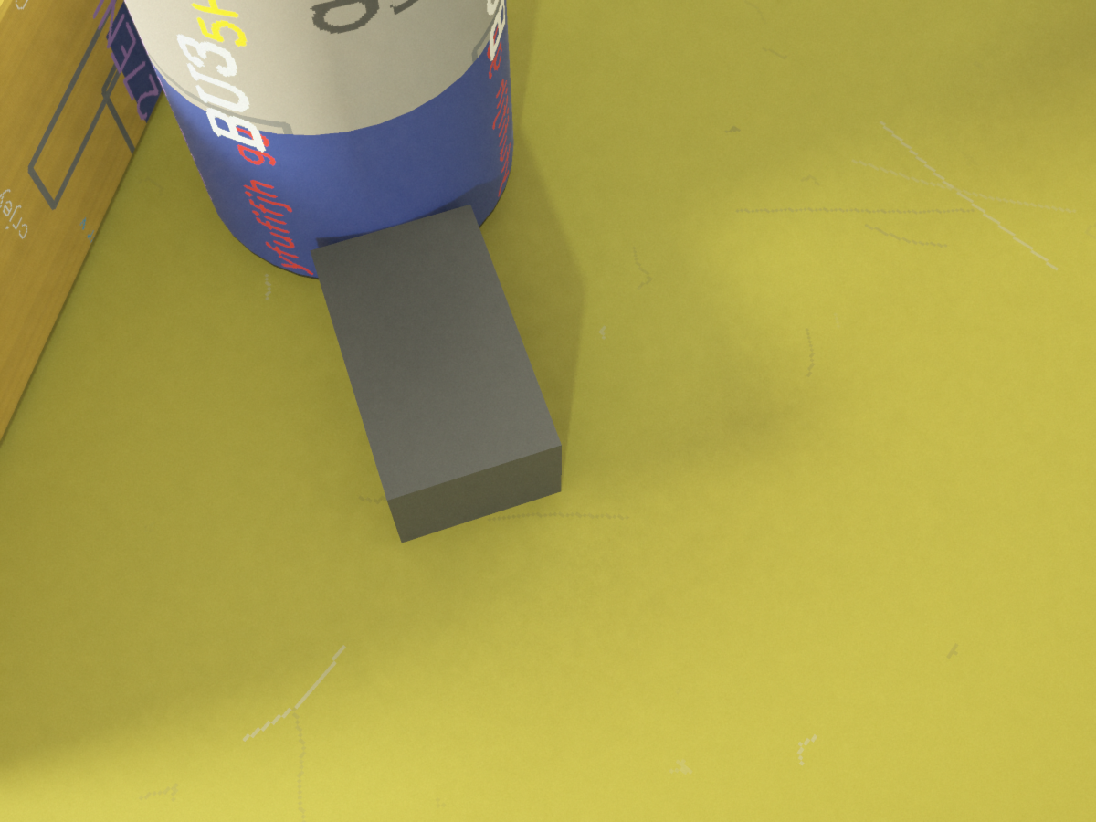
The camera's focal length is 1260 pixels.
(1) If I'm looking through this camera, how far away is the block at (x=438, y=373)?
(1) 22.6 centimeters (2) 42.3 centimeters
Solution: 1
(2) depth from camera for pixel (x=821, y=551)
(1) 23.5 centimeters (2) 15.4 centimeters (3) 6.7 centimeters (4) 10.1 centimeters
Solution: 1
(3) Of pixel (x=202, y=31) and pixel (x=1019, y=6), which is a longer way from the camera?
(1) pixel (x=1019, y=6) (2) pixel (x=202, y=31)
Solution: 1
(4) Report the point-to-point distance between the block at (x=438, y=373) and pixel (x=1019, y=6).
(1) 16.8 centimeters (2) 24.2 centimeters
Solution: 1
(5) Let me check the distance from pixel (x=821, y=551) to pixel (x=879, y=354).
(1) 6.9 centimeters (2) 4.4 centimeters
Solution: 2
